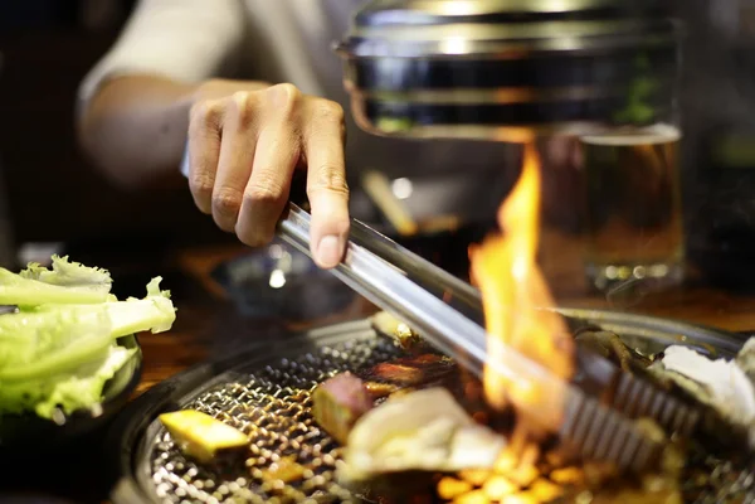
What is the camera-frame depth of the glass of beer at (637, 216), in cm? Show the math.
Edges: (629, 129), (636, 279)
True span parallel to the image plane ≈ 7.9 cm
Span in pixels = sqrt((636 - 629)^2 + (279 - 129)^2) = 150 px
Focal length ≈ 1390 px
Distance from the camera = focal length * true span / span in pixels = 1390 * 7.9 / 150 = 73.2 cm
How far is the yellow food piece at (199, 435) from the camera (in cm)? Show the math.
Edges: (163, 414), (235, 449)
True span parallel to the image plane ≈ 3.0 cm
Span in pixels = sqrt((235 - 163)^2 + (449 - 414)^2) = 80 px
Distance from the camera = focal length * true span / span in pixels = 1390 * 3.0 / 80 = 52.1 cm
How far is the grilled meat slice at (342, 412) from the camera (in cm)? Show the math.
Edges: (359, 377), (321, 427)
True span parallel to the image plane ≈ 2.4 cm
Span in pixels = sqrt((359 - 321)^2 + (427 - 377)^2) = 63 px
Distance from the camera = focal length * true span / span in pixels = 1390 * 2.4 / 63 = 53.0 cm
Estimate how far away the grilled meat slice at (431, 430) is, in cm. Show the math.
Edges: (337, 463), (504, 444)
True span parallel to the image plane ≈ 5.9 cm
Span in pixels = sqrt((504 - 337)^2 + (463 - 444)^2) = 168 px
Distance from the camera = focal length * true span / span in pixels = 1390 * 5.9 / 168 = 48.8 cm
